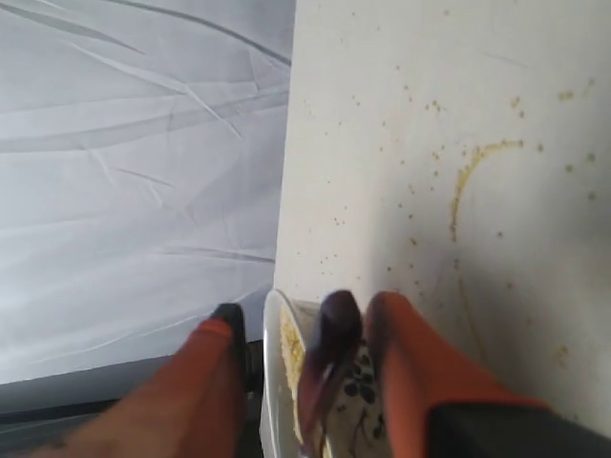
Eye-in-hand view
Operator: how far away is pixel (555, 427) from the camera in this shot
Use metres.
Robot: 0.064 metres
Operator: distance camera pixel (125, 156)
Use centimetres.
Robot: 51.1 centimetres
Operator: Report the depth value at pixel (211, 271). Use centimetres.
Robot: 66.5 centimetres
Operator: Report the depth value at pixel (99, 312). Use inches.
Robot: 25.7 inches
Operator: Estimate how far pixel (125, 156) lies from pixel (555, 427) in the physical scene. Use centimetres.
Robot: 50.9 centimetres
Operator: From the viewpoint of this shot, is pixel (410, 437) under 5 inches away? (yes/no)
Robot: Yes
